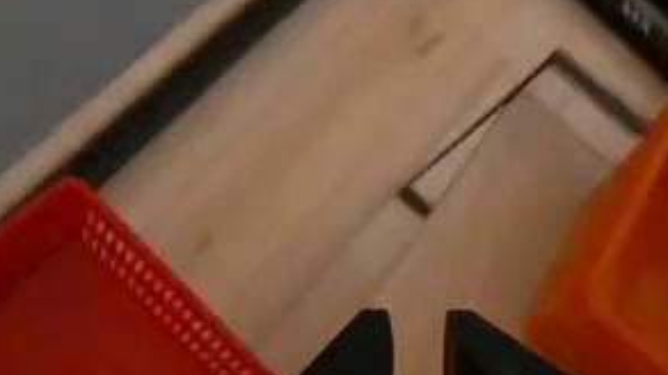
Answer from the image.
> What's the range from the camera to the surface at (332, 190)? No need to be exact.
About 47 cm.
> What is the Euclidean distance between the surface at (133, 90) and the surface at (328, 104)? No need to be exact.
About 12 cm.
> How far off is the surface at (342, 197) from whoever took this picture? No need to be exact.
About 47 cm.
> What is the depth value of the surface at (133, 90)? No need to be exact.
About 45 cm.
> For my depth test, please say which of the surface at (328, 104) and the surface at (120, 232) is the farther object.
The surface at (328, 104).
> what is distance between the surface at (332, 190) and the surface at (364, 129)
No need to be exact.
About 5 cm.
> does the surface at (344, 21) sit further than 89 cm away from the lens
Answer yes or no.
No.
> Tell me the distance from the viewpoint to the surface at (364, 129). No need to be exact.
About 49 cm.
